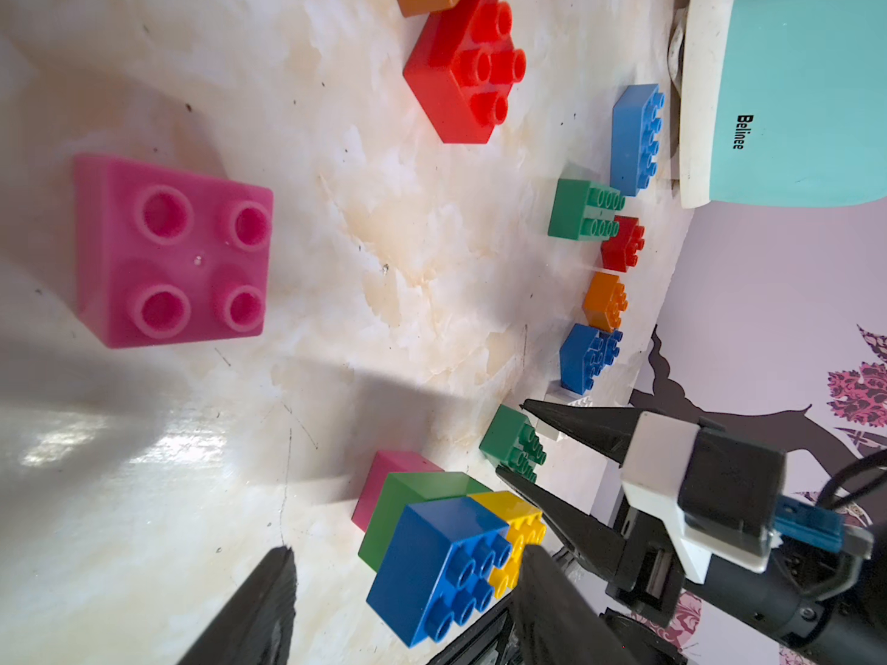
toward the pink brick at (172, 230), the camera-relative depth direction for the blue brick at (448, 547): closer
Moving the green brick at (513, 448) over to the pink brick at (172, 230) requires a horizontal shift in the frame to the left.
In image terms, the vertical direction the green brick at (513, 448) must move to reach the pink brick at (172, 230) is up.
The blue brick at (448, 547), as compared with the pink brick at (172, 230), is found further to the right in the image.
Looking at the image, the blue brick at (448, 547) is positioned relative to the pink brick at (172, 230) in this vertical direction: down.
Compared with the green brick at (513, 448), the blue brick at (448, 547) is, in distance from the camera, closer.
